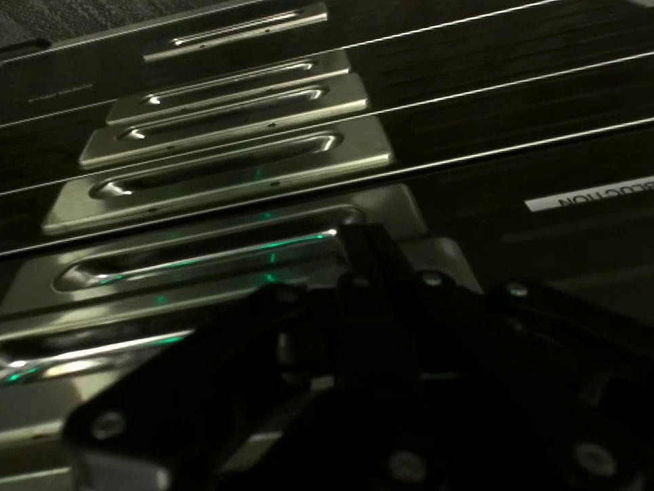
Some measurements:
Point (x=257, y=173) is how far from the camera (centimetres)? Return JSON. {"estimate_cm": 30.5}
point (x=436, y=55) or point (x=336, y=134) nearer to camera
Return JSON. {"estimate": "point (x=336, y=134)"}
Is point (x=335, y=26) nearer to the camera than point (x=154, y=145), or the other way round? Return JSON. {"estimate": "point (x=154, y=145)"}
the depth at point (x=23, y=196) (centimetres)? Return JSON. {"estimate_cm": 33.4}
